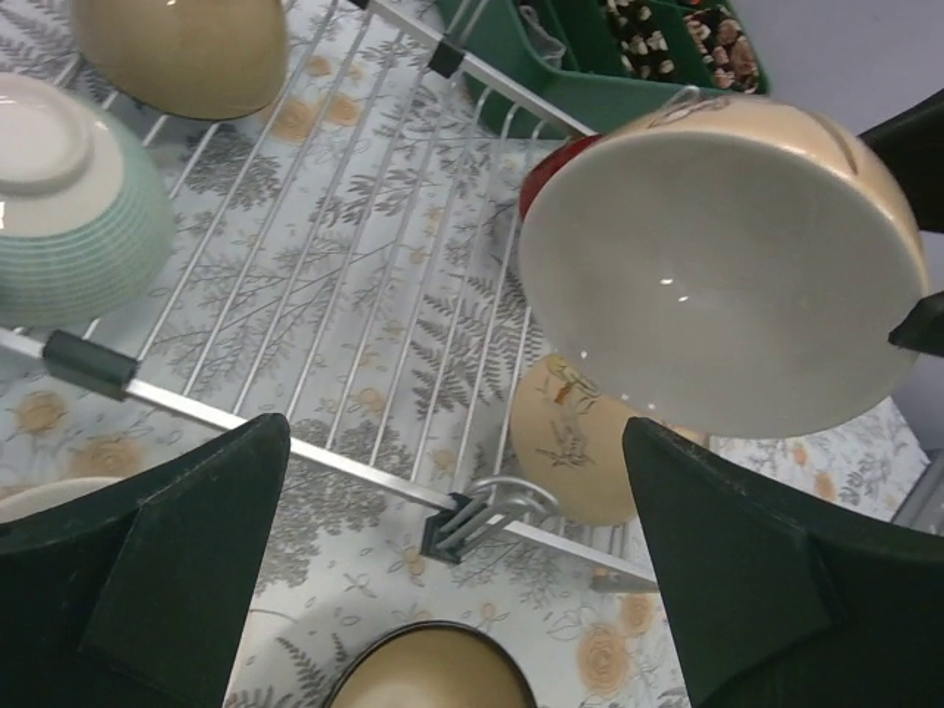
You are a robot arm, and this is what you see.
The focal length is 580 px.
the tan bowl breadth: 110 millimetres
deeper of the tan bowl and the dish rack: the dish rack
